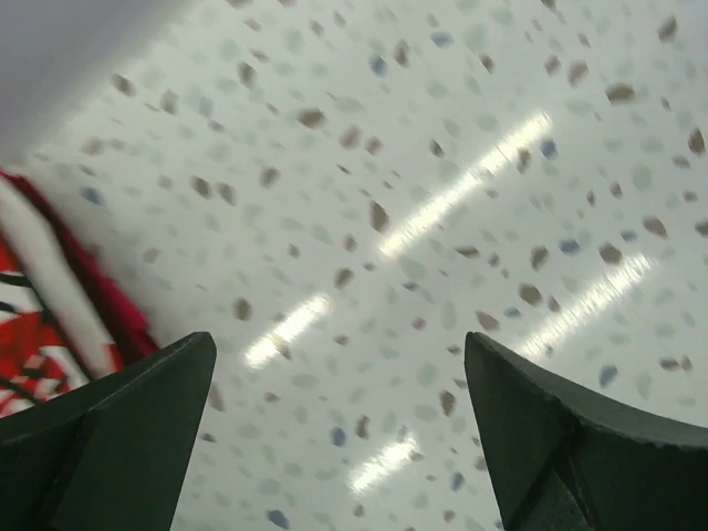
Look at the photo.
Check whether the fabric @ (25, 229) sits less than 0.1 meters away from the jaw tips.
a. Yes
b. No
b
